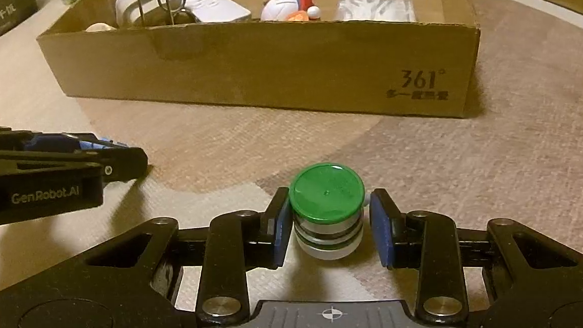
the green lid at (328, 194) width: 3cm
